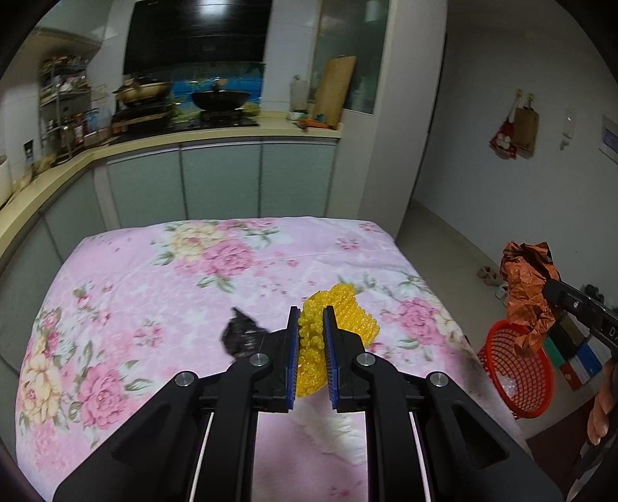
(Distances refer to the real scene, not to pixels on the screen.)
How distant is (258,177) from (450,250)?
5.517 ft

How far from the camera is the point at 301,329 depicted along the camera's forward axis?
122mm

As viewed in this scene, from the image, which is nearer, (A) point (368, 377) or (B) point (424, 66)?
(A) point (368, 377)

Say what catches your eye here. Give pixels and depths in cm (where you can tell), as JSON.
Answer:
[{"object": "yellow foam fruit-net sleeve", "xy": [340, 321]}, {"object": "pink floral cloth-covered table", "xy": [127, 293], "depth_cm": 26.3}]

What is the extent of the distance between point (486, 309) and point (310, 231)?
5.024ft

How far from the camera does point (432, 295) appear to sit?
34.6 cm

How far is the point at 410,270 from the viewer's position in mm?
391

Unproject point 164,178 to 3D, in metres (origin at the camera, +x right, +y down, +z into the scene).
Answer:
(-0.630, -0.342, 0.867)

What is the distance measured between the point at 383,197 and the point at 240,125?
750 mm

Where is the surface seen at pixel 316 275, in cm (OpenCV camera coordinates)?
(1.3, 2.8, 35.1)

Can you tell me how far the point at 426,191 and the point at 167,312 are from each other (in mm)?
2516

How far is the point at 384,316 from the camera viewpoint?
301 mm

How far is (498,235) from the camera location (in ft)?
5.049

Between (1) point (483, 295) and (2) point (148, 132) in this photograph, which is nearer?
(2) point (148, 132)

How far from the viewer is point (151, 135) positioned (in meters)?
0.780

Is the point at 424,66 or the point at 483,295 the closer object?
the point at 424,66

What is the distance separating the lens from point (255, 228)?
420 millimetres

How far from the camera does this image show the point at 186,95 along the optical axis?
1.060 meters
